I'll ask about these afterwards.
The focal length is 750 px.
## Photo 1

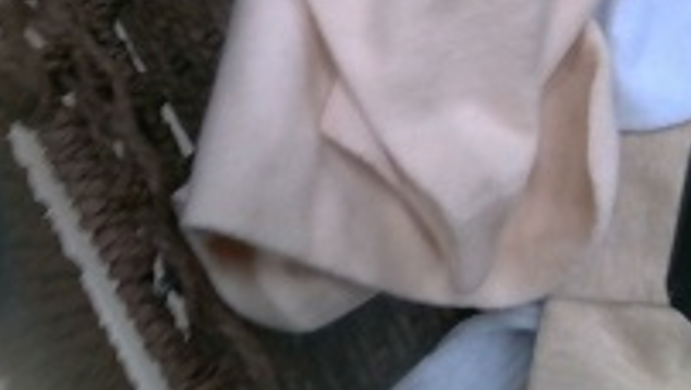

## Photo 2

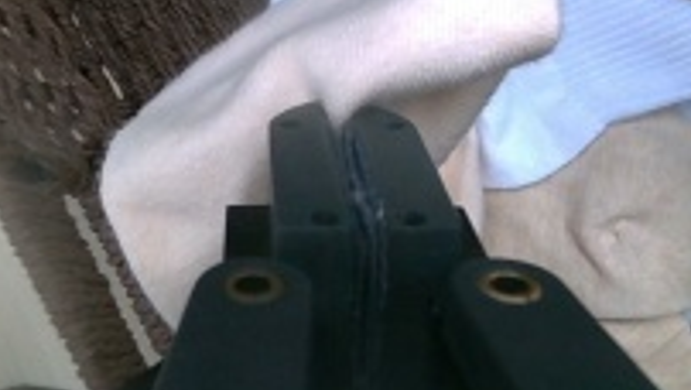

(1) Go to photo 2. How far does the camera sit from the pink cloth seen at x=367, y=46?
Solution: 0.121 metres
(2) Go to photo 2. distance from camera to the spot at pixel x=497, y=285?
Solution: 0.076 metres
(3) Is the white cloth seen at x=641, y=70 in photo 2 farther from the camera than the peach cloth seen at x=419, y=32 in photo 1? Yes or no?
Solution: yes
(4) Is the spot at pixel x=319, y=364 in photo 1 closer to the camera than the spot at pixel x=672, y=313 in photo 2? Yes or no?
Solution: yes
